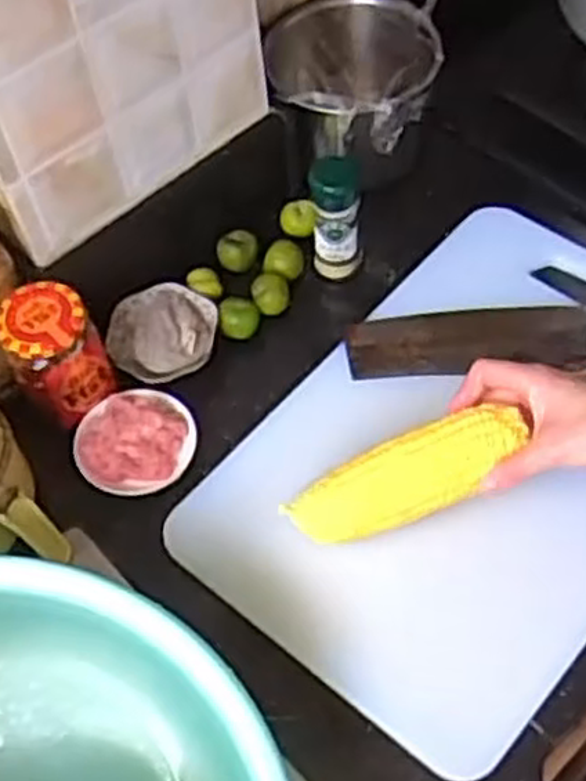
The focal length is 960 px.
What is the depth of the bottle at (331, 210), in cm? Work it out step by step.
Endpoints: (331, 155), (339, 281)
Actual size ≈ 10.7 cm
Size in the image = √((339 - 331)² + (281 - 155)²) = 126 px
Depth = focal length · actual size / size in the image = 960 · 10.7 / 126 = 81.5 cm
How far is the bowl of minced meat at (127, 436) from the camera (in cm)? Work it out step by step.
Endpoints: (72, 443), (196, 443)
Actual size ≈ 9.9 cm
Size in the image = 196 - 72 = 124 px
Depth = focal length · actual size / size in the image = 960 · 9.9 / 124 = 76.6 cm
